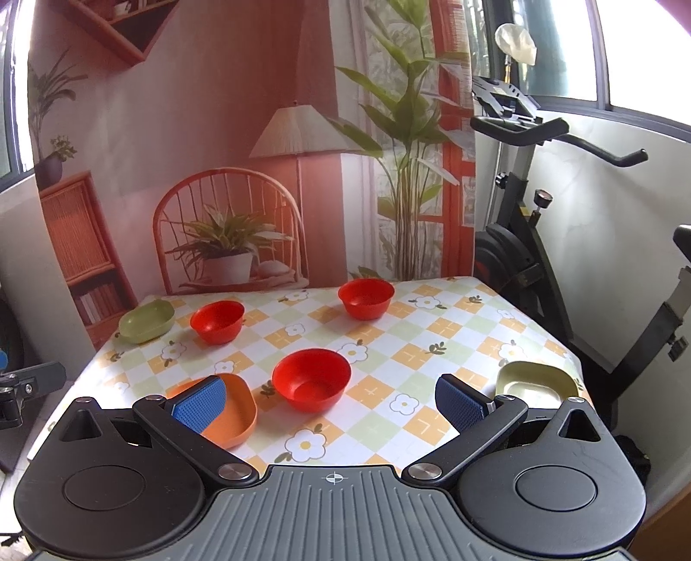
Order the spot at pixel [427, 439] and the spot at pixel [198, 291] by distance to the camera: which is closest?

spot at pixel [427, 439]

Check whether the spot at pixel [320, 153] lies at a greater depth than the spot at pixel [471, 213]. (Y/N)

N

I need to know which is nearer the camera, the spot at pixel [239, 377] or the spot at pixel [239, 205].

spot at pixel [239, 377]

Tell me the distance between the camera and the spot at pixel [80, 411]. (Unit: cm) Just the number.

7.0

Work out how far the spot at pixel [239, 377] is from the spot at pixel [320, 153]. (Unit: cm) Just the number.

55.8

